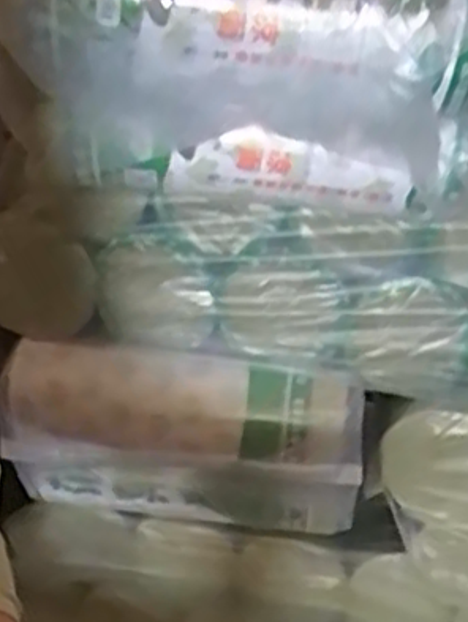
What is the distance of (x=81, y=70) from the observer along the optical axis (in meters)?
0.469

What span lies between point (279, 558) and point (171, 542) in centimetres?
8.3

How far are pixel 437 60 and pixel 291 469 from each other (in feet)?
0.938

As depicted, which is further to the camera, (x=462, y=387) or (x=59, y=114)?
(x=462, y=387)

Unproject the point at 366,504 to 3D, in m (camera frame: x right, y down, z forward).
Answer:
(0.093, 0.137, 0.651)

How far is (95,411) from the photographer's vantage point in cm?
61.9

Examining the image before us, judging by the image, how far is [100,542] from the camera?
2.308 feet

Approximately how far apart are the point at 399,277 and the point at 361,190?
0.320 ft

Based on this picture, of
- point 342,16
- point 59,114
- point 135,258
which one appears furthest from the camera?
point 135,258

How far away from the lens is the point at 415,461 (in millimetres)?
626

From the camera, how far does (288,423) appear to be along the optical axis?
0.607 meters

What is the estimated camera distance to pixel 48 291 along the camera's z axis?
2.112 feet

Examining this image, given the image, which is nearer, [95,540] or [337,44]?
[337,44]

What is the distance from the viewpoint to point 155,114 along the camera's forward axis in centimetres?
48.6

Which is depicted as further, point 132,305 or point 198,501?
point 198,501

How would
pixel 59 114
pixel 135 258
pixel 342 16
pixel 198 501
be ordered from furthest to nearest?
pixel 198 501, pixel 135 258, pixel 59 114, pixel 342 16

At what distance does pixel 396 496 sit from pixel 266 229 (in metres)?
0.206

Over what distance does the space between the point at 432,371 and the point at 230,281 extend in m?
0.144

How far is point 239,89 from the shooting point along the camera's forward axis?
468 mm

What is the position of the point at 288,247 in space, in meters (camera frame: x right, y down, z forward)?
(0.034, -0.040, 0.598)

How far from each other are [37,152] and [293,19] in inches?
6.36

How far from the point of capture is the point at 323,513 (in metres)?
0.662

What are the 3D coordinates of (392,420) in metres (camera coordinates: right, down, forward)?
(0.106, 0.074, 0.622)
